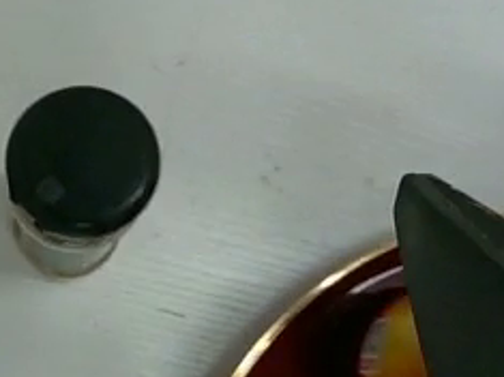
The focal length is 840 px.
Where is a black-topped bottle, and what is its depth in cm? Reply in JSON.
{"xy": [82, 159], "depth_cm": 21.9}
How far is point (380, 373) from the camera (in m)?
0.26
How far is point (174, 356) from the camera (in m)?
0.31
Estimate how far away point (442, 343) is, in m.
0.12
